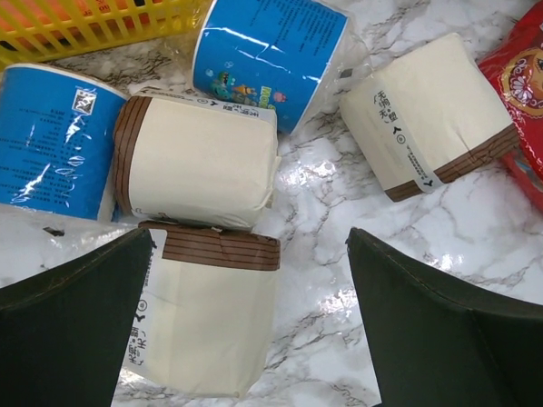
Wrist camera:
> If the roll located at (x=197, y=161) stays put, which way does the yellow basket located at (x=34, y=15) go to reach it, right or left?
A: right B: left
A
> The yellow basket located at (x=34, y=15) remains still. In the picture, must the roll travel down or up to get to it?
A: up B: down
A
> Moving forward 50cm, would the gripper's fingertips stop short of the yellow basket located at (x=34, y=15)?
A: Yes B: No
B
